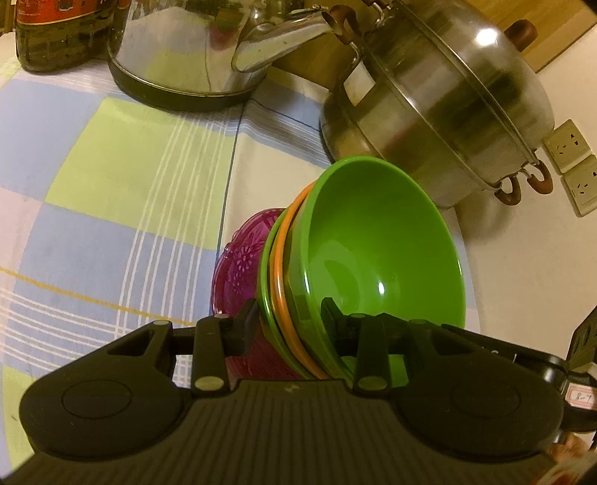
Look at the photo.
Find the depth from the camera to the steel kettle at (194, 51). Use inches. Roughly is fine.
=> 9
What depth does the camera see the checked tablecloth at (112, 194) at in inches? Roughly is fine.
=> 9
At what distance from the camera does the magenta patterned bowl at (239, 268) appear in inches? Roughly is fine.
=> 8
